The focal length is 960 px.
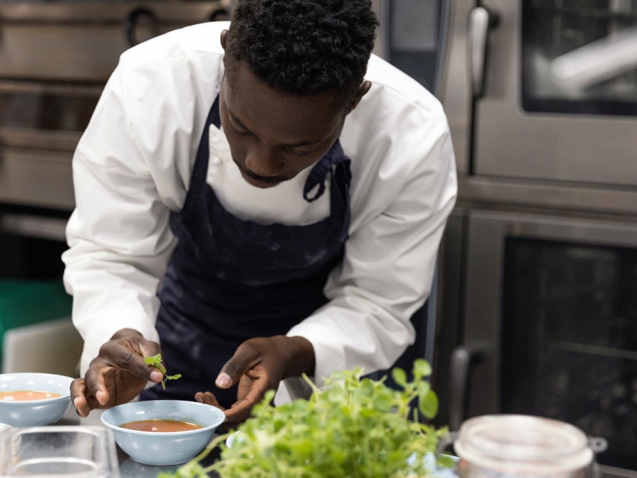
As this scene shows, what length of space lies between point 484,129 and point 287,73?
1124 mm

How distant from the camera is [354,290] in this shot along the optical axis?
5.25 ft

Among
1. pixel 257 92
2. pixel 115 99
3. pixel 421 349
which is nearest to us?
pixel 257 92

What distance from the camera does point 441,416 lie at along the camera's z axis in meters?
2.36

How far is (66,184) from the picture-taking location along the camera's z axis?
274 centimetres

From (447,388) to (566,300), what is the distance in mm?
346

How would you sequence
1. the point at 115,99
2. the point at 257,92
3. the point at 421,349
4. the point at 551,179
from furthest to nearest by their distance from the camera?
the point at 551,179 → the point at 421,349 → the point at 115,99 → the point at 257,92

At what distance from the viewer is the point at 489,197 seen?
7.33 feet

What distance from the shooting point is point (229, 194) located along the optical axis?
154 centimetres

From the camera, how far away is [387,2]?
2.29 meters

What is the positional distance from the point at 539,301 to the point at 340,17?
120cm

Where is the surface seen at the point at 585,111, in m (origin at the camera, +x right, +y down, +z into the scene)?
(0.58, -0.28, 2.13)

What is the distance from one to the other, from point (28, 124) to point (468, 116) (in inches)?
53.7

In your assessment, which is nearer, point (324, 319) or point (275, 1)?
point (275, 1)

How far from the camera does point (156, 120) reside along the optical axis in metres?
1.48

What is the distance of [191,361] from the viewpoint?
1683mm

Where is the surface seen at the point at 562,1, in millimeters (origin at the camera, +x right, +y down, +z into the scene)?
(533, -520, 2126)

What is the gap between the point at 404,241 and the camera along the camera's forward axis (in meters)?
1.58

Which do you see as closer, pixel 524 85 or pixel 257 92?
pixel 257 92

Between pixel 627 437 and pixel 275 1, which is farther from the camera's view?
pixel 627 437

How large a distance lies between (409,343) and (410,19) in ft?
3.10

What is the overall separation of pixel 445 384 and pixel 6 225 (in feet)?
4.97

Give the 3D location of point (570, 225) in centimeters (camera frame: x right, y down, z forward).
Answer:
(55, -3, 214)
